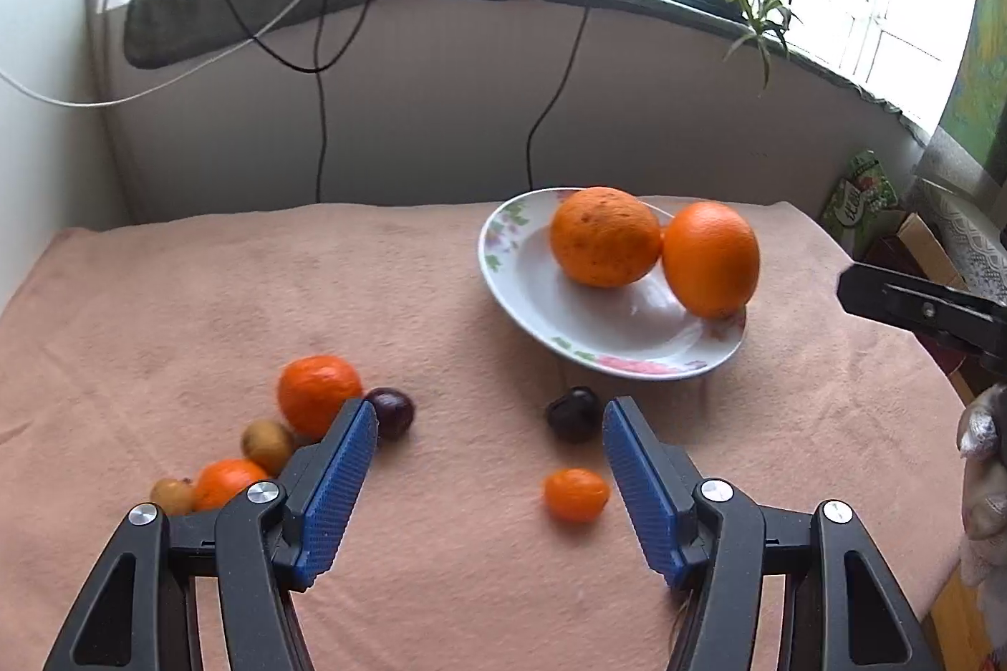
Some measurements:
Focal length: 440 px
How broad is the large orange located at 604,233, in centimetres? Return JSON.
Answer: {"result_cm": 6.8}
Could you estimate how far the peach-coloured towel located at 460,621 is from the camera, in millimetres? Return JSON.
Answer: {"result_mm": 134}
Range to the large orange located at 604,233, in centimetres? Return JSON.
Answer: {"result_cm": 24.7}
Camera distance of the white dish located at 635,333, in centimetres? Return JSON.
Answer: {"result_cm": 25.8}
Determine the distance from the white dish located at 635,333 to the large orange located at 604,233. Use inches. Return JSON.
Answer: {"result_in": 2.5}
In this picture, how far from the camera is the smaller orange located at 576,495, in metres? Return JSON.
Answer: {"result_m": 0.165}
